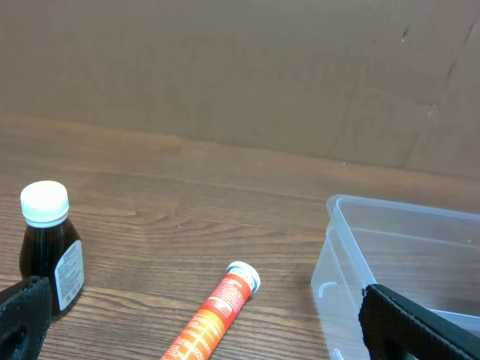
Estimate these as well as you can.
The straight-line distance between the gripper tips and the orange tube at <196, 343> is 16 centimetres.
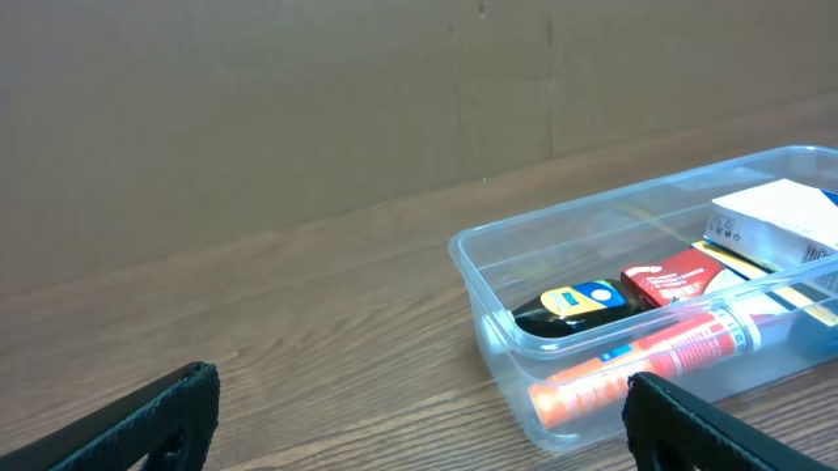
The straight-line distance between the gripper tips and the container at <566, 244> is 26 centimetres.
